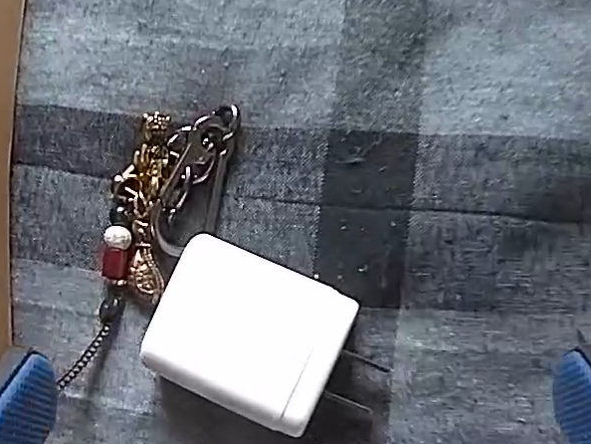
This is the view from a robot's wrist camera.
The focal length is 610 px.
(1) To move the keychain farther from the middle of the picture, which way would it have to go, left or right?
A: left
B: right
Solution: A
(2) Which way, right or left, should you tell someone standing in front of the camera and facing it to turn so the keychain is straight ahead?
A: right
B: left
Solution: A
